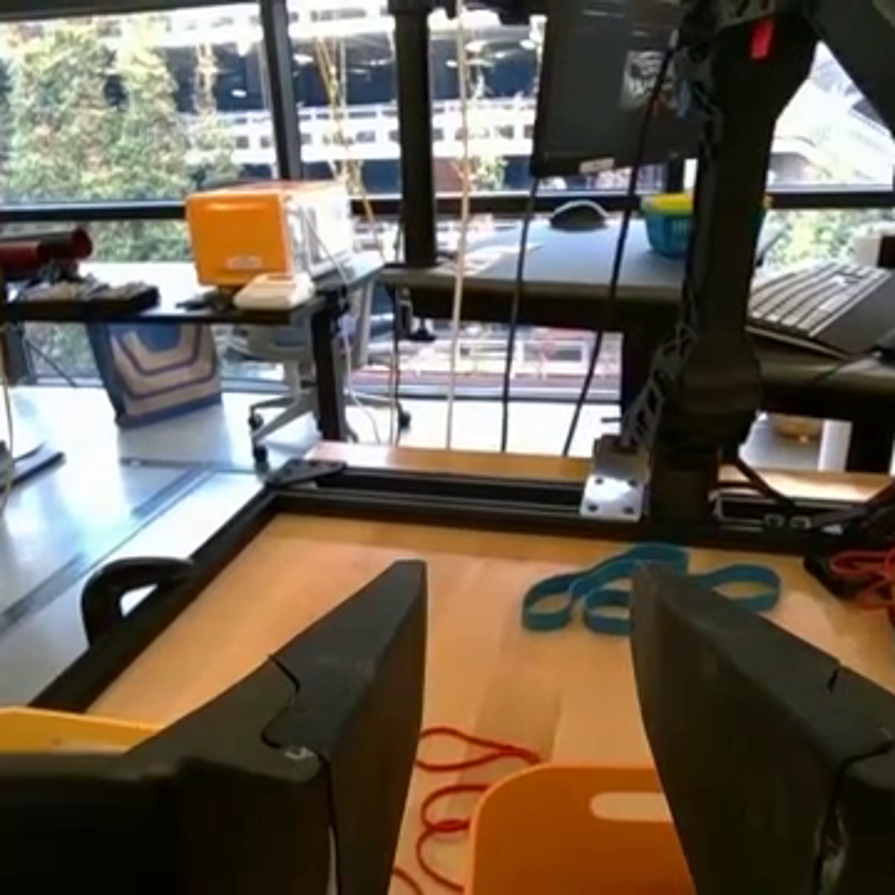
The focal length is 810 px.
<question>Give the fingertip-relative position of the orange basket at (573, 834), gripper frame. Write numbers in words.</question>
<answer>Right: one inch, then down: eight inches, then forward: six inches.</answer>
